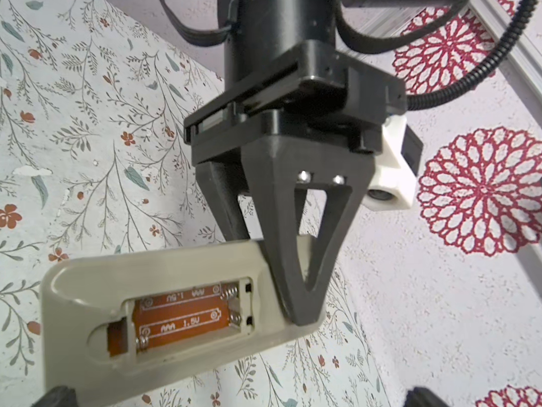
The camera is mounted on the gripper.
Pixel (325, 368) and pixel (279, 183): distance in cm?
Approx. 42.5 cm
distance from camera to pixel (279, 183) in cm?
Approx. 13.4 cm
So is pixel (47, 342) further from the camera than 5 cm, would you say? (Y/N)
Y
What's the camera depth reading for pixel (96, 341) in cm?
Approx. 10.5 cm
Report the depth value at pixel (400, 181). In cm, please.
Approx. 21.3 cm
